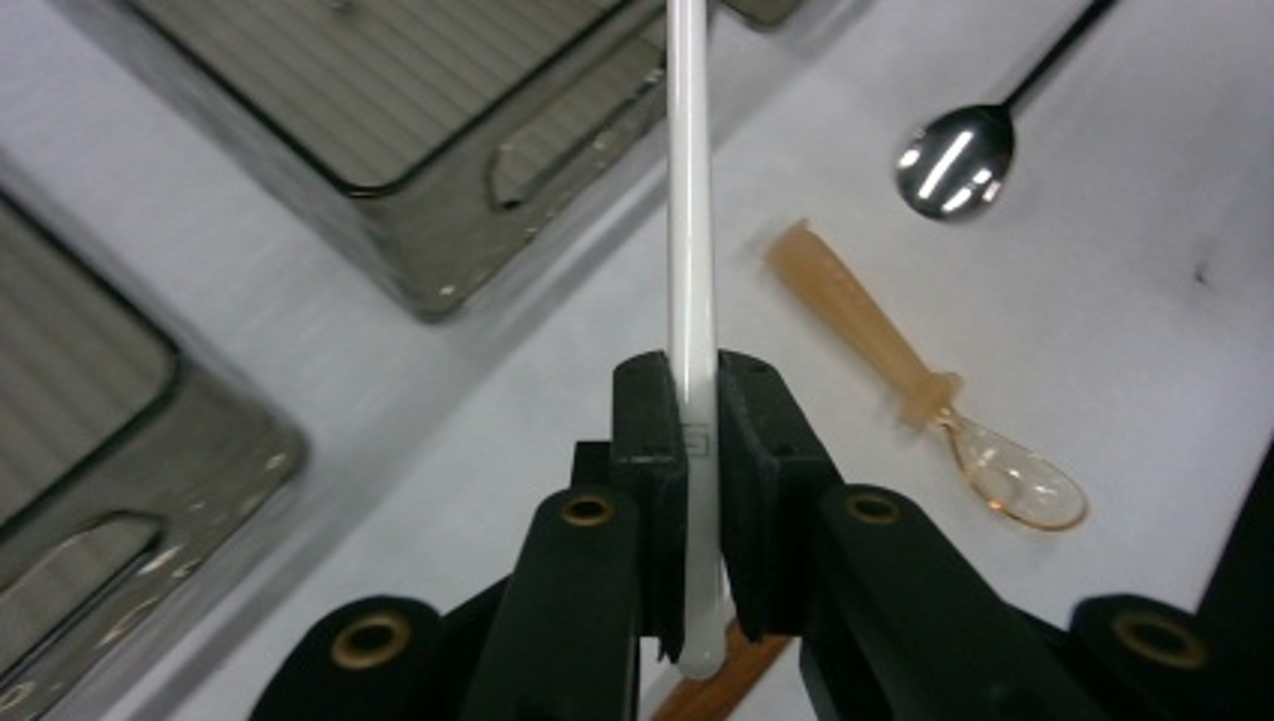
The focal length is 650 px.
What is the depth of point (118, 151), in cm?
23.3
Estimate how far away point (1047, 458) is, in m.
0.220
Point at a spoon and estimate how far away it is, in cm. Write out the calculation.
Location: (1029, 491)
Edges: (772, 246), (1067, 528)
Apparent span = sqrt((1067 - 772)**2 + (528 - 246)**2) = 408 px
Real span ~ 13.5 cm
Depth = focal length * real span / apparent span = 650 * 13.5 / 408 = 21.5 cm
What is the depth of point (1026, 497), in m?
0.215
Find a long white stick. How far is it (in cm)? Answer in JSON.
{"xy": [692, 316], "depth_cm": 8.8}
